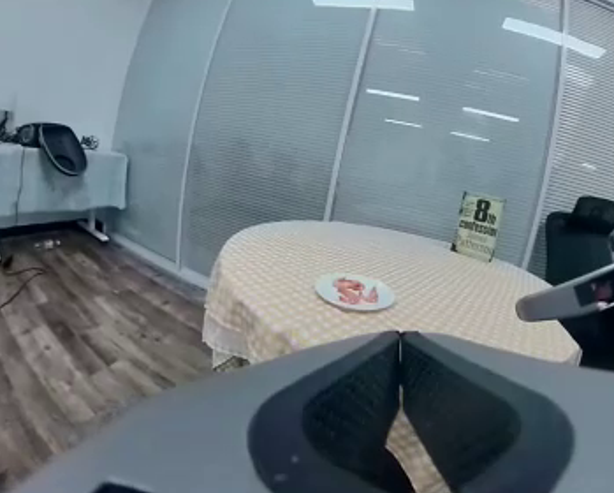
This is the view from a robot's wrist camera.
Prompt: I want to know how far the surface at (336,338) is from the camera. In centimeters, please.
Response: 36.7 centimetres

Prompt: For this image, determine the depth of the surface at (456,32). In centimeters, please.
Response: 97.1 centimetres

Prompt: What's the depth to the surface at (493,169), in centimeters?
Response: 105.5 centimetres

